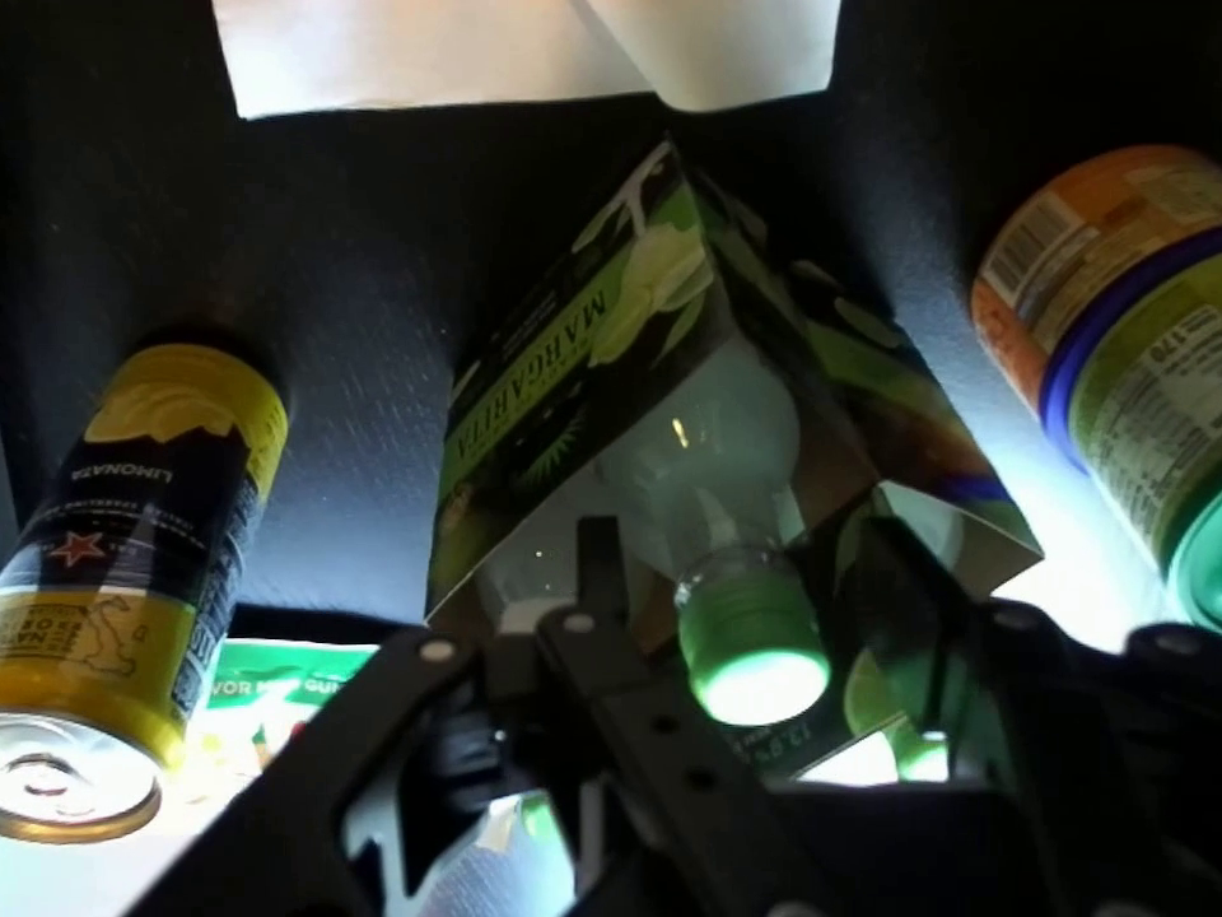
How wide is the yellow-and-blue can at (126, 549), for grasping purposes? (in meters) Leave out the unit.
0.053

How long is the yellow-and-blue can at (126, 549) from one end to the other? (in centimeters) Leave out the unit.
14.5

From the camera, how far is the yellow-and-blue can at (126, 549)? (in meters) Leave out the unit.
0.232

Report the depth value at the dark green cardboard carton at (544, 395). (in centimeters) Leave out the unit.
23.2

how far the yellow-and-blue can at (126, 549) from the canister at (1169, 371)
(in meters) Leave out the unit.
0.256

